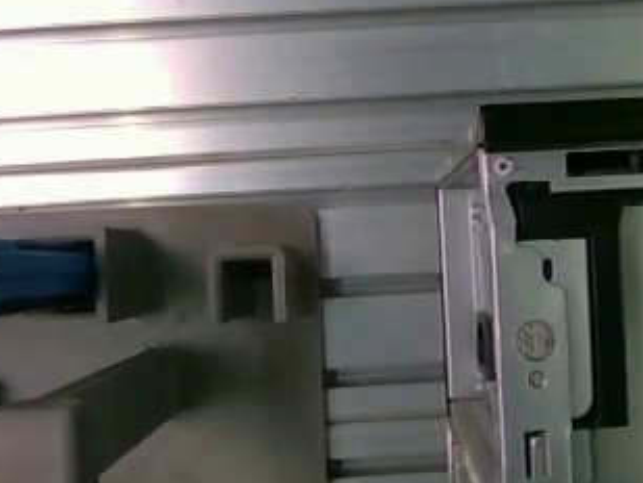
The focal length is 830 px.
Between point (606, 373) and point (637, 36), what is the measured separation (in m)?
0.220

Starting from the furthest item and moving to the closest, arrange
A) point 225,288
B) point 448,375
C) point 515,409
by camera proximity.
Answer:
1. point 448,375
2. point 225,288
3. point 515,409

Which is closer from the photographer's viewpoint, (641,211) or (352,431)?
(641,211)

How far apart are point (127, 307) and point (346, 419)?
0.106 metres

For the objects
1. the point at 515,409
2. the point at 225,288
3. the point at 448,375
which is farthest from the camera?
the point at 448,375

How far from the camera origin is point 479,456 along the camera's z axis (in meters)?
0.260

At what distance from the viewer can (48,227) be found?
0.373 meters

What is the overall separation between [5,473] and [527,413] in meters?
0.139

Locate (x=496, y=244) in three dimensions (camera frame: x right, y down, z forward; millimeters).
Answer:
(41, 1, 192)

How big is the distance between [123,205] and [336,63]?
11.4cm

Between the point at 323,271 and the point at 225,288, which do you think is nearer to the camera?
the point at 225,288

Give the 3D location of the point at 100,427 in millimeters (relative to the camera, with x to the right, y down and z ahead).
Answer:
(-66, 56, 257)

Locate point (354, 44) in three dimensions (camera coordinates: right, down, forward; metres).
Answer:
(0.015, -0.088, 0.367)

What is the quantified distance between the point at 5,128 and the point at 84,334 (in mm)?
99

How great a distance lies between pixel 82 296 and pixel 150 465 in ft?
0.289

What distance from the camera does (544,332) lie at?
19.0 cm

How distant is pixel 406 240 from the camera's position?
365mm

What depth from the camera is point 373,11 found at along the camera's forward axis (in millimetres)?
366

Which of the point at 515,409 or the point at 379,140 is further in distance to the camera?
the point at 379,140

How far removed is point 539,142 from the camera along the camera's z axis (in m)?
0.194

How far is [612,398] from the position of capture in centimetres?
19.2

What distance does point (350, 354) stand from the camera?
36.6cm

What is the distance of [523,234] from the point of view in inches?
7.57
